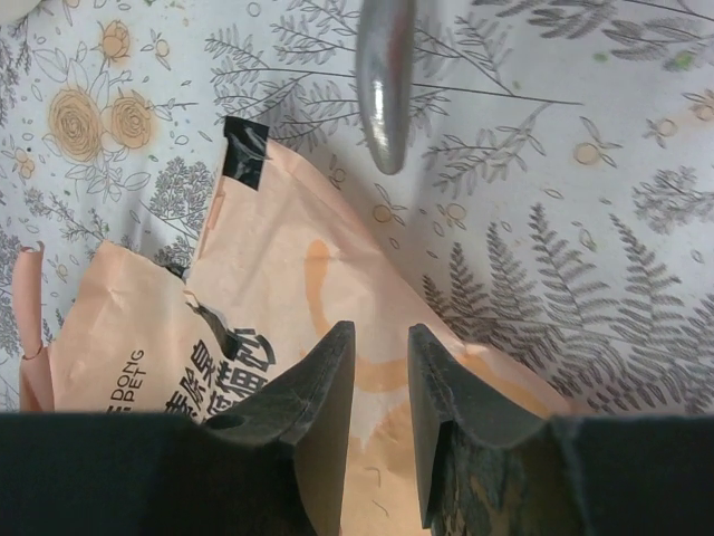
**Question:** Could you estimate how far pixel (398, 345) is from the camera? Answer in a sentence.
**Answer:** Pixel (398, 345) sits 18.7 centimeters from the camera.

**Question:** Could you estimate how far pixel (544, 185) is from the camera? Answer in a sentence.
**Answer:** Pixel (544, 185) sits 19.0 centimeters from the camera.

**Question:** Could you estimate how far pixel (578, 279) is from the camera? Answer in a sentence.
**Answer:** Pixel (578, 279) sits 19.4 centimeters from the camera.

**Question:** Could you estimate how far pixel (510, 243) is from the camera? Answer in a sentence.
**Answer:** Pixel (510, 243) sits 20.1 centimeters from the camera.

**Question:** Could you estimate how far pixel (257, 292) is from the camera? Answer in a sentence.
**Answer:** Pixel (257, 292) sits 22.4 centimeters from the camera.

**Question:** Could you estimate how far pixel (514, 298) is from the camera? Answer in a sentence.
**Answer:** Pixel (514, 298) sits 20.6 centimeters from the camera.

